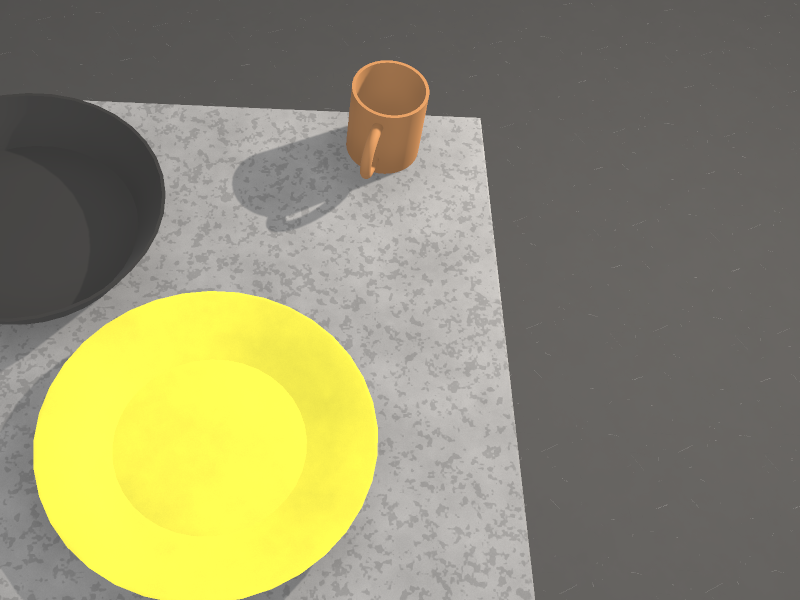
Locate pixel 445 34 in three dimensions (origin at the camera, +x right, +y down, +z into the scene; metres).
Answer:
(0.100, -0.584, 2.241)

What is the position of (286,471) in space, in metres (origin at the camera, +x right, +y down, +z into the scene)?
(-0.089, 0.134, 0.797)

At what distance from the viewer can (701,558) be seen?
5.451 ft

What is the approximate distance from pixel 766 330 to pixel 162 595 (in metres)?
1.481

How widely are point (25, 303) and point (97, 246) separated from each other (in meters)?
0.079

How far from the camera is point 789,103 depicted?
7.374 ft

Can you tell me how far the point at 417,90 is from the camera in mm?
952

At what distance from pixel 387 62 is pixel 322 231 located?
0.168 m

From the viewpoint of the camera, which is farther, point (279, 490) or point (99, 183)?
point (99, 183)

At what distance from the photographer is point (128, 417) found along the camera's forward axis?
2.645ft

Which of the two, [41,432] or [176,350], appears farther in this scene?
[176,350]

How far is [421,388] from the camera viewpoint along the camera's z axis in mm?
854

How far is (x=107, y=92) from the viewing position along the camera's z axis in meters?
2.044

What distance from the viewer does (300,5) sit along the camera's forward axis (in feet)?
7.342

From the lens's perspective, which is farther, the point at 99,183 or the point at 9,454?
the point at 99,183

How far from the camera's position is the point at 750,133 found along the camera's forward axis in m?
2.185

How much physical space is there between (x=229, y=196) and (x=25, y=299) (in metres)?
0.202

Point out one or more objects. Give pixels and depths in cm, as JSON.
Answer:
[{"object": "mug", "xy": [383, 131], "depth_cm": 92.1}]
